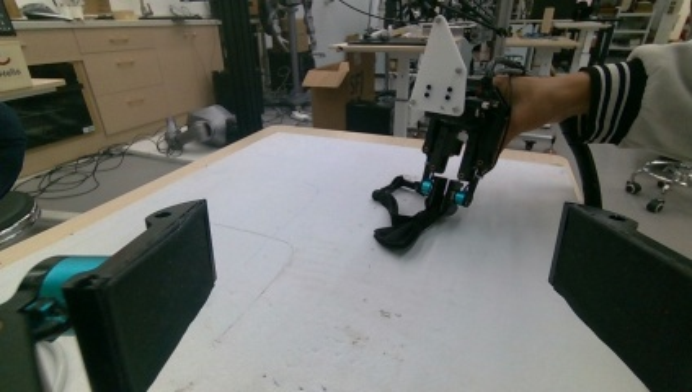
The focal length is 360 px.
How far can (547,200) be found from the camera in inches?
16.99

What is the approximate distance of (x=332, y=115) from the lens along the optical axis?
2388 millimetres

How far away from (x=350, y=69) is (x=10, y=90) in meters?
1.697

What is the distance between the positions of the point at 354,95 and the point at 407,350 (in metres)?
2.342

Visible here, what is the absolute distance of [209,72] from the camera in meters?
3.322

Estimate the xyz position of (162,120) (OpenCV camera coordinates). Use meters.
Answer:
(-1.547, -0.637, 2.963)

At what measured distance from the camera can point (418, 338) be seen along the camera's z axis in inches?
9.79

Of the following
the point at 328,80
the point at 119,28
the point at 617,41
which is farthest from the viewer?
the point at 617,41

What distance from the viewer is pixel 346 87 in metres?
2.341

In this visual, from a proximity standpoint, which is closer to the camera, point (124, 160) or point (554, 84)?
point (554, 84)

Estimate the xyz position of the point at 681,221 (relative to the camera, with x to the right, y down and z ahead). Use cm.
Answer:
(171.4, 13.1, 179.9)

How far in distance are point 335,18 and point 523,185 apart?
449.8 cm

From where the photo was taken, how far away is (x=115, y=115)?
2.604m

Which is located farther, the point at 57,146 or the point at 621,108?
the point at 57,146

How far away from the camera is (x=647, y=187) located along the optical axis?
2140mm

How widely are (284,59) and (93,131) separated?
1869 mm

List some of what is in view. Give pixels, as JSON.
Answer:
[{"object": "band", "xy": [399, 234]}]

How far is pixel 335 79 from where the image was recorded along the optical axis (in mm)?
2273
